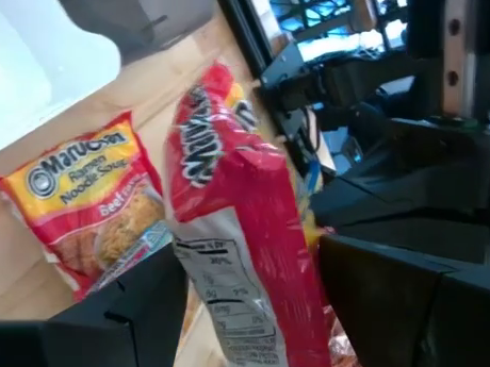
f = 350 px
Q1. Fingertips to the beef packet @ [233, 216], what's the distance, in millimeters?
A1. 36

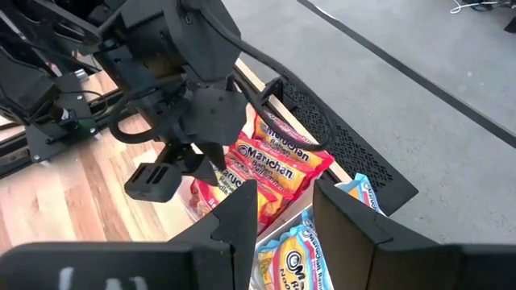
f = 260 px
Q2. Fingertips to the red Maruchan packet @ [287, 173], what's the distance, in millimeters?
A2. 273

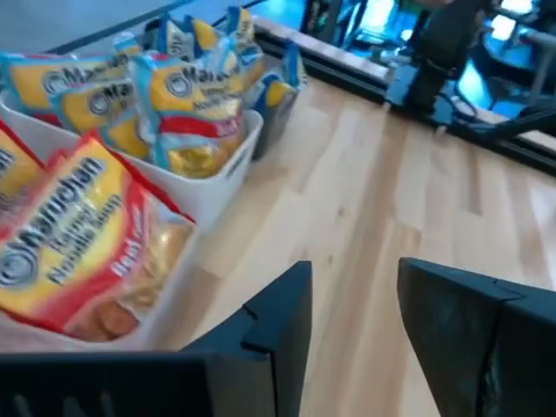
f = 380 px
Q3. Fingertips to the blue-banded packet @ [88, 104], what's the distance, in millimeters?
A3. 309

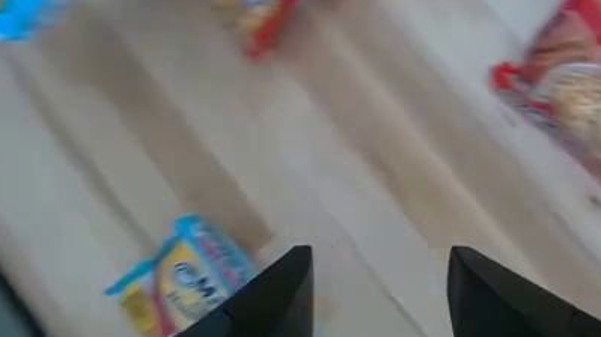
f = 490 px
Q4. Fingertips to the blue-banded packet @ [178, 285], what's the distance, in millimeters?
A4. 261

